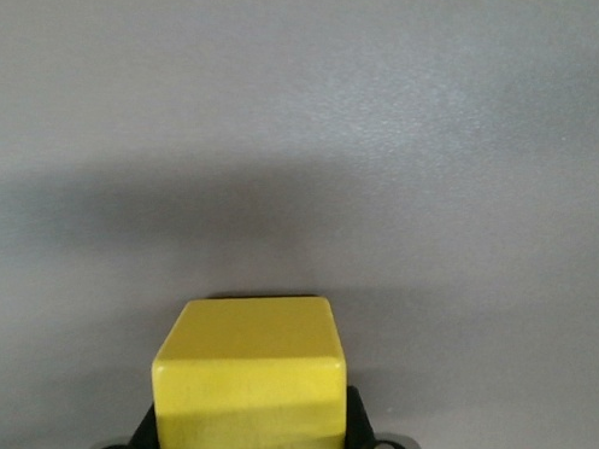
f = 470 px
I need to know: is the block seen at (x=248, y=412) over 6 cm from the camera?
yep
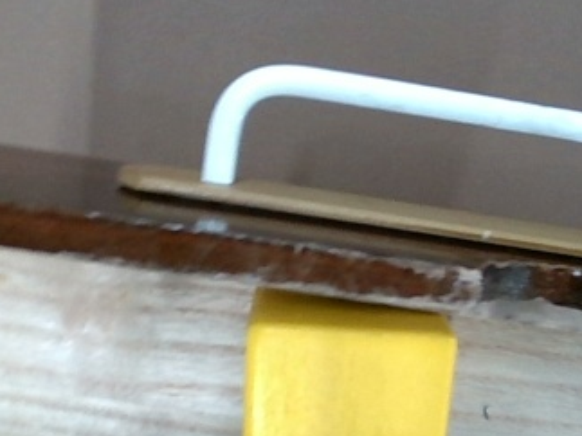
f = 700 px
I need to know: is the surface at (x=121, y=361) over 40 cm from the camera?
nope
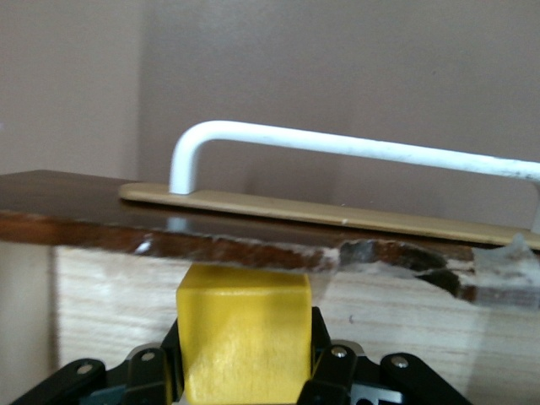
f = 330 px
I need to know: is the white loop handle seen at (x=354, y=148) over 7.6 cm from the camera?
yep
